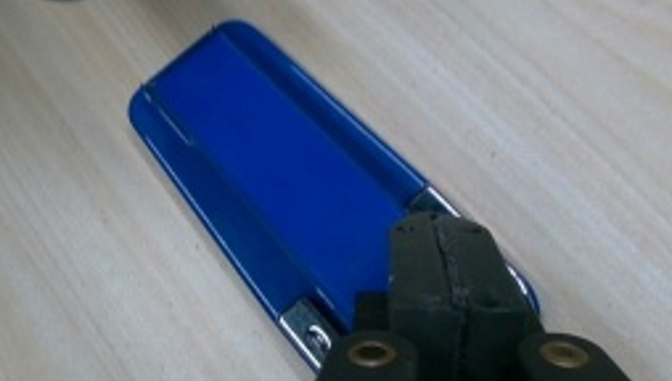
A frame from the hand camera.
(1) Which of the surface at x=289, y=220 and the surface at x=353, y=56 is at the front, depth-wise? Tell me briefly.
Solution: Closer: the surface at x=289, y=220
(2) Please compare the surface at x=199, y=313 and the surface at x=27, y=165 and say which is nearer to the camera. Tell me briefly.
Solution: The surface at x=199, y=313 is the nearer one.
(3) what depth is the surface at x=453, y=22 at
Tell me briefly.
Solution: The camera is 18.3 centimeters from the surface at x=453, y=22.
